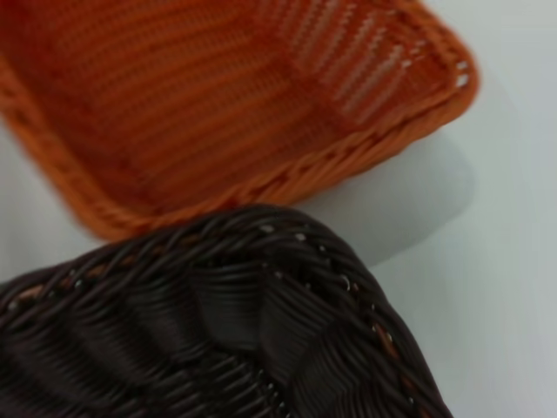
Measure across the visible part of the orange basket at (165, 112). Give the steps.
Physical size: about 19.6 cm
Opposite edges: (7, 119), (451, 119)
Size in pixels = 451 - 7 = 444 px
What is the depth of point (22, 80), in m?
0.241
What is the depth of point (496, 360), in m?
0.279
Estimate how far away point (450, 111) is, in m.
0.251
